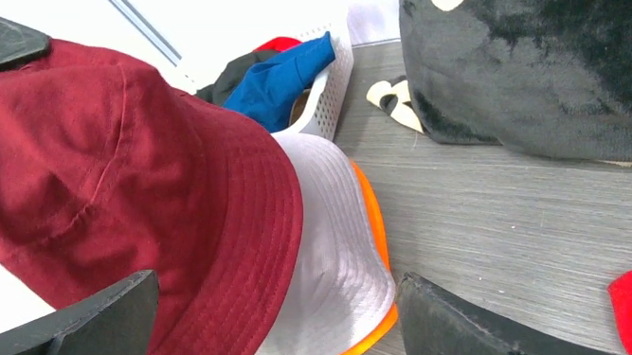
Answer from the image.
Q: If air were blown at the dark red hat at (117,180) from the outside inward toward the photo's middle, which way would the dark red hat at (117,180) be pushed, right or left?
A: right
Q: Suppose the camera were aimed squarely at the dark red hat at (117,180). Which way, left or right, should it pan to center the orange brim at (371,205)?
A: right
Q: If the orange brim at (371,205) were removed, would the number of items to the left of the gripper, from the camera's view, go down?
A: no
